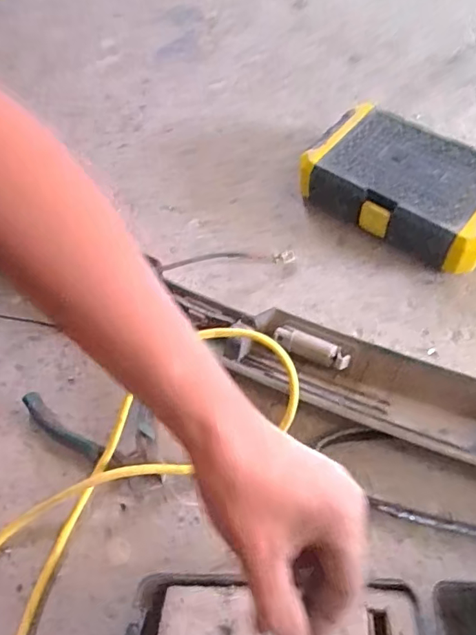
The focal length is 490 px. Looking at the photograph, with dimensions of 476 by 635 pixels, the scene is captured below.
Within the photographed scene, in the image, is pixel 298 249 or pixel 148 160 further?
pixel 148 160

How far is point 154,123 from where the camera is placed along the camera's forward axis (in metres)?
0.75

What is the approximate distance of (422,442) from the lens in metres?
0.42

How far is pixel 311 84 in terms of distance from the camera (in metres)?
0.78

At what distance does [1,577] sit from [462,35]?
96.6 centimetres

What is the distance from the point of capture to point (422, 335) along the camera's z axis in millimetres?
518

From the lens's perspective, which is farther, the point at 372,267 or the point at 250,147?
the point at 250,147

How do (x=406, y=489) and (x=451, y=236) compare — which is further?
(x=451, y=236)

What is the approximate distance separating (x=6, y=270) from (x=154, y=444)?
0.861 ft

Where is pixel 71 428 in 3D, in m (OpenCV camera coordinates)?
(-0.169, 0.112, 0.503)

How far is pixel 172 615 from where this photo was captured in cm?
38.6

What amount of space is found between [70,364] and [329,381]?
27.8 cm

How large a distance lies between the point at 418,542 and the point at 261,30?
85.8 centimetres

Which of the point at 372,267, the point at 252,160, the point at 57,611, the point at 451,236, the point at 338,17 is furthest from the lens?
the point at 338,17

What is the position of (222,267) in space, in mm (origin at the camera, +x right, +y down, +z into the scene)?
(-19, -61, 588)

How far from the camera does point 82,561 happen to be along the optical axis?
1.457 feet

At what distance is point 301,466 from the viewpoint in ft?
0.85

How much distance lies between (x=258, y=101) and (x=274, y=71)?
0.10 m

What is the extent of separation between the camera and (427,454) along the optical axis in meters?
0.46

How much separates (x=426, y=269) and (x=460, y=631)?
1.124 feet

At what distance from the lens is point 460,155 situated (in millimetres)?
568

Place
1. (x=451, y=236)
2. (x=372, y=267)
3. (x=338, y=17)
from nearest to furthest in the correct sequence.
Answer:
(x=451, y=236), (x=372, y=267), (x=338, y=17)

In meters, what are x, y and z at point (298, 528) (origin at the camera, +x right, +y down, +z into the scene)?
(0.030, 0.105, 0.252)
